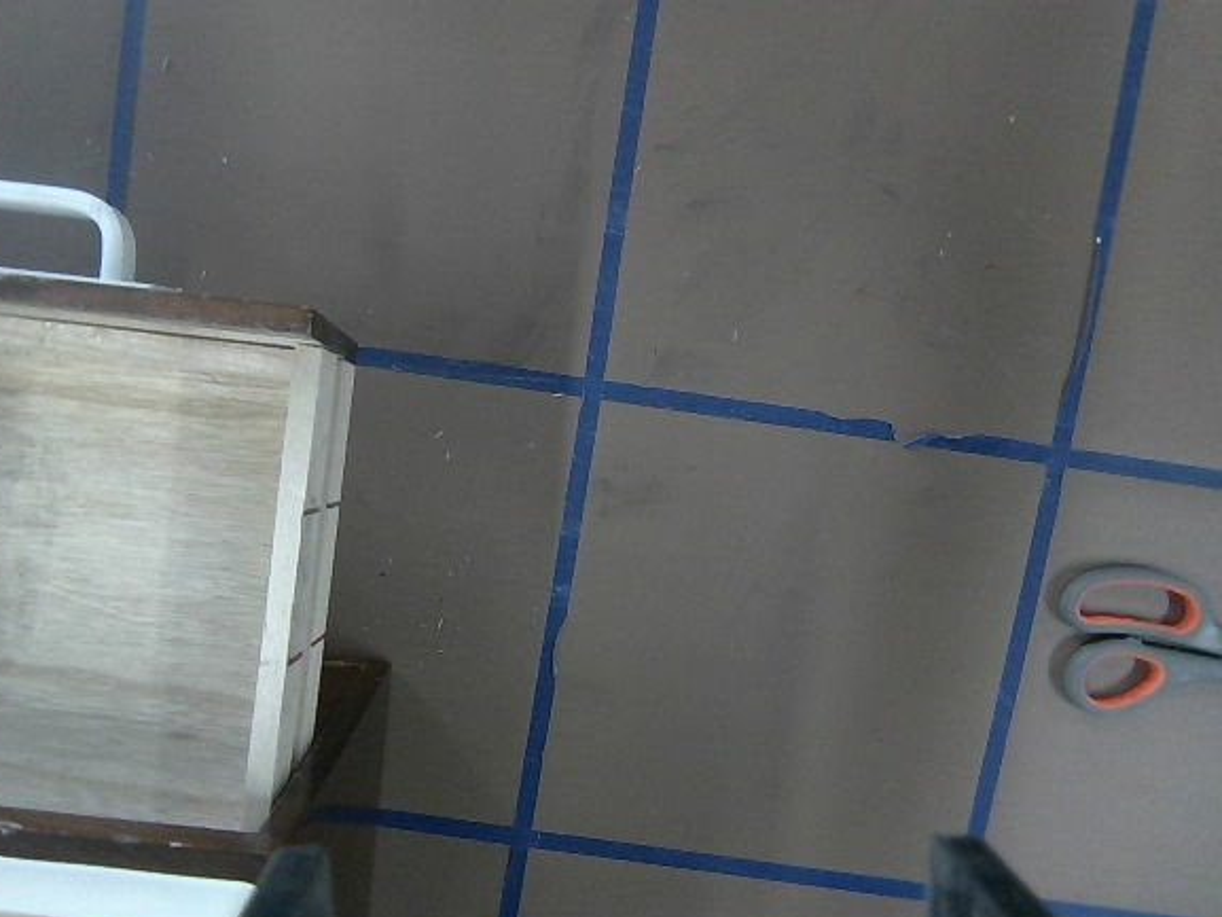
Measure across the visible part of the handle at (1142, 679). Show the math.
True size: about 3.1 cm
Endpoints: (1142, 642), (1142, 702)
Size in the image = 702 - 642 = 60 px
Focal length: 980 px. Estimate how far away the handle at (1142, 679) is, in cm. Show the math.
Distance = focal length * true size / size in the image = 980 * 3.1 / 60 = 50.6 cm
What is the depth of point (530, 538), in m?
0.50
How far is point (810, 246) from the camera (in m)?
0.48
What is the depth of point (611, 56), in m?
0.47
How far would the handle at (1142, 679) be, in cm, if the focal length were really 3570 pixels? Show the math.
Distance = focal length * true size / size in the image = 3570 * 3.1 / 60 = 184.4 cm
